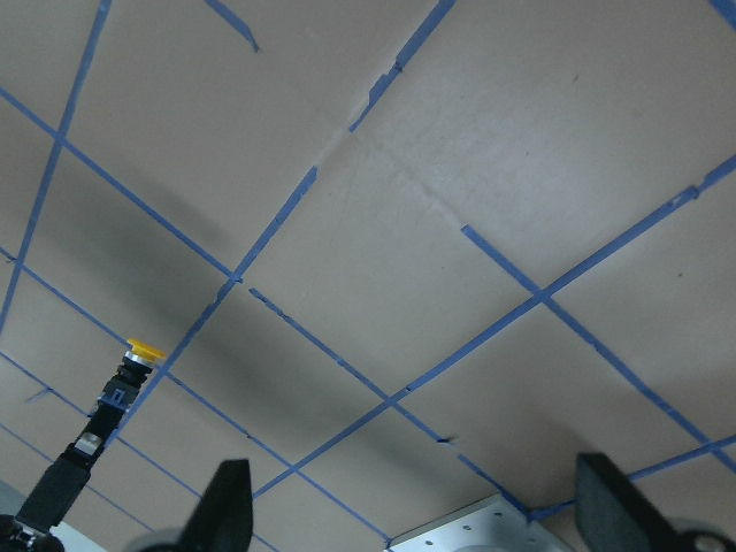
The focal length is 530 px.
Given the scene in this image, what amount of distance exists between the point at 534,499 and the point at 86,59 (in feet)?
2.312

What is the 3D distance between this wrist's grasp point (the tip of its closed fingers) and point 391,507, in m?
0.674

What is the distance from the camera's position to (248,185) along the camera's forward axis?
0.540 metres

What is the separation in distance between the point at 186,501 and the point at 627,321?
0.814 metres

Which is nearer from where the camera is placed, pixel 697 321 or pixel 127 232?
pixel 697 321

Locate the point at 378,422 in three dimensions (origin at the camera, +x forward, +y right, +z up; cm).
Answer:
(67.9, 1.1, -18.6)

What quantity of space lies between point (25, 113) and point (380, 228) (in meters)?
0.407

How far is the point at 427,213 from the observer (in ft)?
1.631

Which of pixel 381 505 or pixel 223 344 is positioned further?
pixel 381 505

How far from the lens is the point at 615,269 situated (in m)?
0.472

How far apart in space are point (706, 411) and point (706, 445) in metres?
0.049

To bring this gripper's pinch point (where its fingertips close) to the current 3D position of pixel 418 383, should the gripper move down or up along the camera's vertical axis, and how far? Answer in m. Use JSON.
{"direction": "down", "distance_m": 0.067}

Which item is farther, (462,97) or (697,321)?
(697,321)

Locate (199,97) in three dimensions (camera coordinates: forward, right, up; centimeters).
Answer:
(50.3, -16.1, 16.8)

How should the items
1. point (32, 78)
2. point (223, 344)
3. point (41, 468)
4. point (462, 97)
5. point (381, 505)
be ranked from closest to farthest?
1. point (462, 97)
2. point (32, 78)
3. point (223, 344)
4. point (381, 505)
5. point (41, 468)

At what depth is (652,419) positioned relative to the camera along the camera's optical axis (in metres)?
0.549

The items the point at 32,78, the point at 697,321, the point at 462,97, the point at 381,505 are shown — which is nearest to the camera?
the point at 462,97

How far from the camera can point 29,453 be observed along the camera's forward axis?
1.046 meters

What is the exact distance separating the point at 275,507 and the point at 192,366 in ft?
1.000

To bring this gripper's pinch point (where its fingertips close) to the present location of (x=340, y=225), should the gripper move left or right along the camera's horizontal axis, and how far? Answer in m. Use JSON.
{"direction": "left", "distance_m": 0.041}

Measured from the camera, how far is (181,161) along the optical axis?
1.801 feet

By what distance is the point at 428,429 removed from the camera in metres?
0.658

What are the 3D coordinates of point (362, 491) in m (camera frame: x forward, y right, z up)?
(0.773, -0.011, -0.311)

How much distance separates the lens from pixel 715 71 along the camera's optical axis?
370 mm

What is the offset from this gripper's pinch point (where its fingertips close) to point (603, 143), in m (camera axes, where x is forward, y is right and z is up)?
(0.258, 0.170, 0.162)

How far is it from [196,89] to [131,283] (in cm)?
28.9

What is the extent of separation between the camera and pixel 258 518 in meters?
0.909
